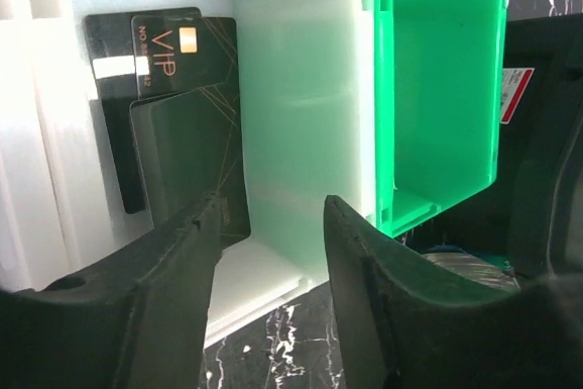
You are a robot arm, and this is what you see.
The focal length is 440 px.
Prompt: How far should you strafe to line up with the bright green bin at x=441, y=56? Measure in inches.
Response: Right by 4.1 inches.

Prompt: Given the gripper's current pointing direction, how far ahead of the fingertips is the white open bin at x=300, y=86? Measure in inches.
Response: 2.5 inches.

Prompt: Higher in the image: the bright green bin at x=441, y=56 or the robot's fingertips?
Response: The bright green bin at x=441, y=56.

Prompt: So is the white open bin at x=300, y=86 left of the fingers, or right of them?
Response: Right.

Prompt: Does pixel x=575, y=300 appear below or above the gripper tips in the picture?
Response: Below.

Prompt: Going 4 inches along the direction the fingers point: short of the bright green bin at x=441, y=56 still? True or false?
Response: True.

